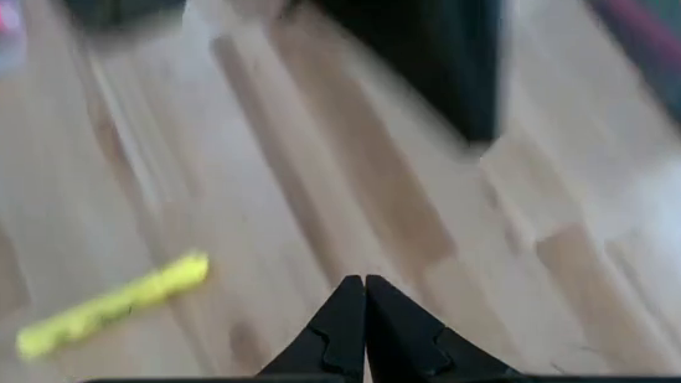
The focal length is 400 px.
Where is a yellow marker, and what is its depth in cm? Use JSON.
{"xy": [111, 306], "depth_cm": 24.8}
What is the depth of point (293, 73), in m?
0.303
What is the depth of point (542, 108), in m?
0.291
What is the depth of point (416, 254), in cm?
26.7
